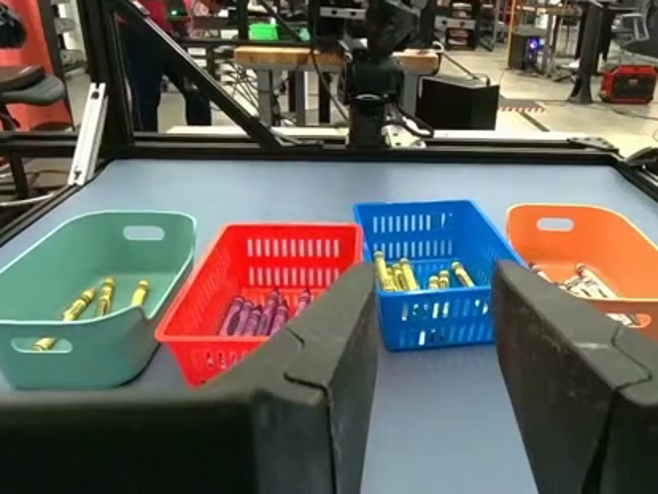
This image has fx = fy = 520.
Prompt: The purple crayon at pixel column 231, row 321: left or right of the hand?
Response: left

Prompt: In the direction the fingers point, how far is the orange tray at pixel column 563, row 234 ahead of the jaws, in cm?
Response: approximately 33.8 centimetres

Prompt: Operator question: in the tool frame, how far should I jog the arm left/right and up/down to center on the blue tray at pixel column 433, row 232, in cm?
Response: right by 3.4 centimetres; down by 13.3 centimetres

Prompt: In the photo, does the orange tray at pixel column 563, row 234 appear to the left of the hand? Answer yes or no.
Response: no

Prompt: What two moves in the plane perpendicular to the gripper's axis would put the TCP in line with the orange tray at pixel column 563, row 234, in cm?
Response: right by 15.2 centimetres; down by 13.1 centimetres

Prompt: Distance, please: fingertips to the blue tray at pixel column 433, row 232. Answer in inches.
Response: approximately 14.6 inches

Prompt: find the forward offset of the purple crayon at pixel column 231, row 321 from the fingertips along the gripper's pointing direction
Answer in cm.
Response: approximately 22.7 centimetres

